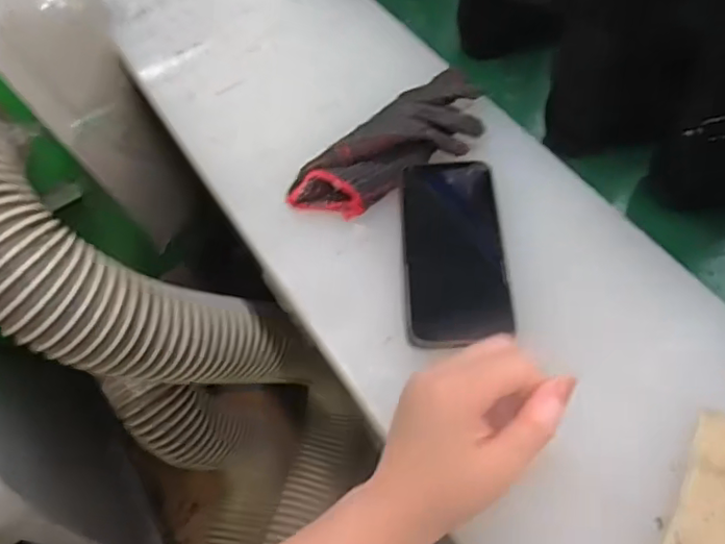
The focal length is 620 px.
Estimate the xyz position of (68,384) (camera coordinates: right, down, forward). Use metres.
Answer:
(-0.440, 0.168, 0.955)

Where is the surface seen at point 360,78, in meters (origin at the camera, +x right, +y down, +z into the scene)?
(-0.001, -0.179, 0.574)

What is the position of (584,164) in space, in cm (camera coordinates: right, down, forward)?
(20.2, -9.8, 55.2)

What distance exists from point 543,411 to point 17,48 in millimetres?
596

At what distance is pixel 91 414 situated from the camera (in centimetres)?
100.4

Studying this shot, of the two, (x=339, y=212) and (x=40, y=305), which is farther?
(x=40, y=305)

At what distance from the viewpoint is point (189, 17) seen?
0.658 m

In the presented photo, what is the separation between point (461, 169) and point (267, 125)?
0.608 feet

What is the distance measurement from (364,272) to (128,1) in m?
0.446

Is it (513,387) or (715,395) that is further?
(715,395)

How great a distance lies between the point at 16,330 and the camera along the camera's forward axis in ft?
1.867

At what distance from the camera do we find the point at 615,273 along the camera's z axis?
438 millimetres

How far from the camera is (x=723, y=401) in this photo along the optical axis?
1.275 feet

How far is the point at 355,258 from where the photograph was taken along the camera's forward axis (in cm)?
46.2

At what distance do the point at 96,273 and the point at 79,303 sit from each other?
0.031 m

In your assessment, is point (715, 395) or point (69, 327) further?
point (69, 327)

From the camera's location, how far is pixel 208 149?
55.4cm

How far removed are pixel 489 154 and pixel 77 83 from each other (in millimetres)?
442

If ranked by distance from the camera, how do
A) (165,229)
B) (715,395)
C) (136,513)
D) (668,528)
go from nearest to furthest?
1. (668,528)
2. (715,395)
3. (165,229)
4. (136,513)

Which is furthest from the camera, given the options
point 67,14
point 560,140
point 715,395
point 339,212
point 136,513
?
point 136,513

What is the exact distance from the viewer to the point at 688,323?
0.414 meters

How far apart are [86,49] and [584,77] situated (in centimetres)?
49.8

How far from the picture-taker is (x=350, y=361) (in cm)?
42.6
